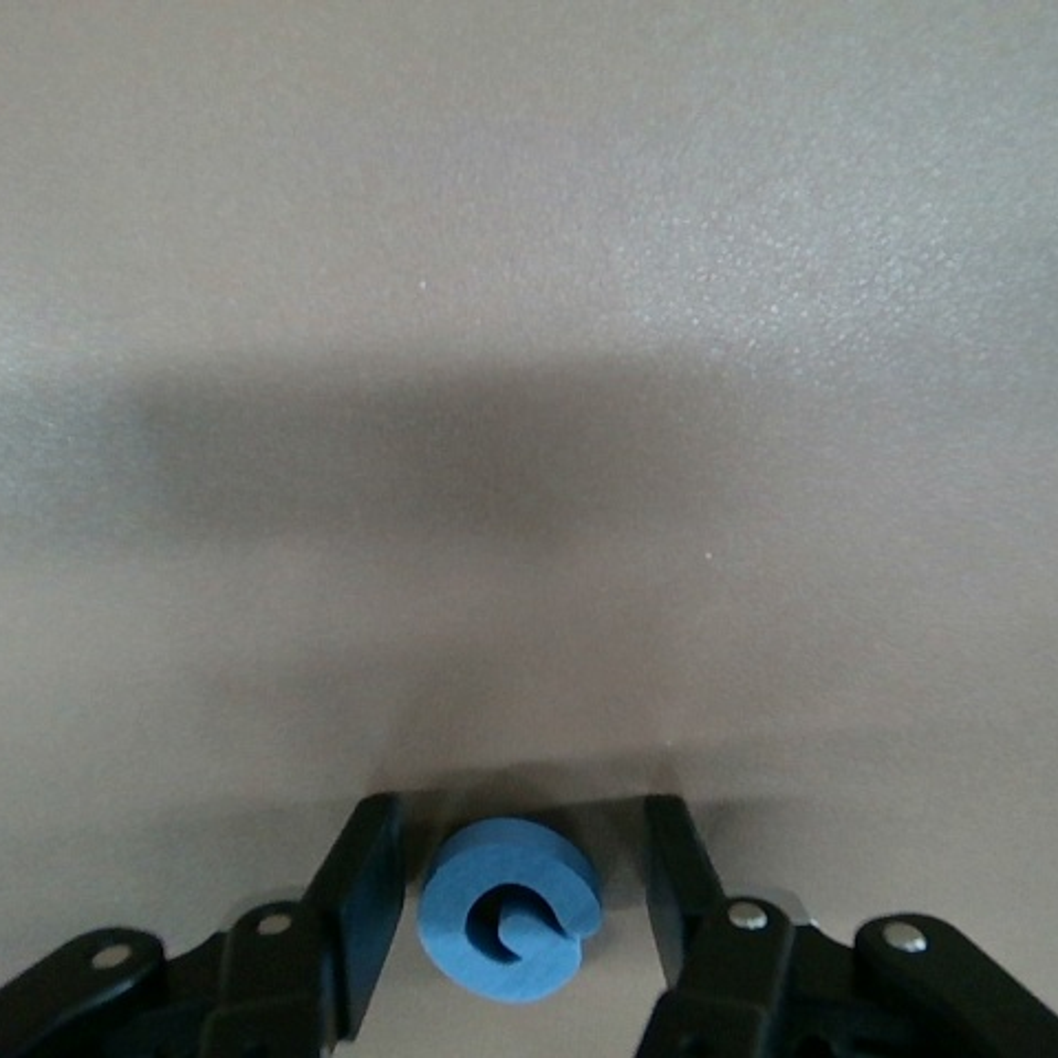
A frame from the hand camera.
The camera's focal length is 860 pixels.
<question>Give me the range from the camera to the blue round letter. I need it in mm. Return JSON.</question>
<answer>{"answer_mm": 150}</answer>
